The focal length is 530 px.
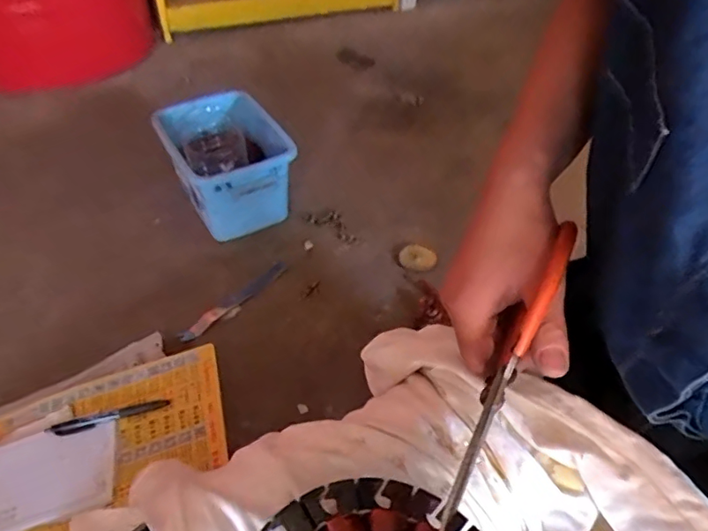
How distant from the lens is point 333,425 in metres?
0.356

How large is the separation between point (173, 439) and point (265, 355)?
0.809ft

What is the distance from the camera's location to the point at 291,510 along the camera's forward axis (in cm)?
25.8

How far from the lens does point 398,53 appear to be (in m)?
1.509

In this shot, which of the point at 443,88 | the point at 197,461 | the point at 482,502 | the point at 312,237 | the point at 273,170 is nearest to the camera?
the point at 482,502

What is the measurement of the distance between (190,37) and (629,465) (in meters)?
1.521

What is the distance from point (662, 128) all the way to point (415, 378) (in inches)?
9.61

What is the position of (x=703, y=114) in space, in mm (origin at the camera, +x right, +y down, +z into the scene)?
(126, -54, 195)

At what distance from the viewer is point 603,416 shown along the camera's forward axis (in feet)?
1.066

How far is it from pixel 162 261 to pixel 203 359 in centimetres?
33.4

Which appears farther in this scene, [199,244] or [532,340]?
[199,244]

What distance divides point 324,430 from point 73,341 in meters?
0.636

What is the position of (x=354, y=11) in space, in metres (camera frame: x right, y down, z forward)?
(0.002, -0.776, 1.645)

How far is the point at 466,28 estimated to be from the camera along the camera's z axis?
1.687 meters

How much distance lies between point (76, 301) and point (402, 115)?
83.9cm

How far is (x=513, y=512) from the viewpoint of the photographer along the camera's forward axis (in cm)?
33.3

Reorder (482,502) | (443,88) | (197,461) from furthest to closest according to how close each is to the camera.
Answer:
(443,88) → (197,461) → (482,502)

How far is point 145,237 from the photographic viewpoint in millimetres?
946

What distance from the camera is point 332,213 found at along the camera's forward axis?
102.2cm

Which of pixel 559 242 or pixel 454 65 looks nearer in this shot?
pixel 559 242

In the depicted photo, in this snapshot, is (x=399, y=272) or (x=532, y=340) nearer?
(x=532, y=340)

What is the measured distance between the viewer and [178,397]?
1.988ft

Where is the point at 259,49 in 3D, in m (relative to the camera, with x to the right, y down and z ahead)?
(-0.260, -0.593, 1.478)
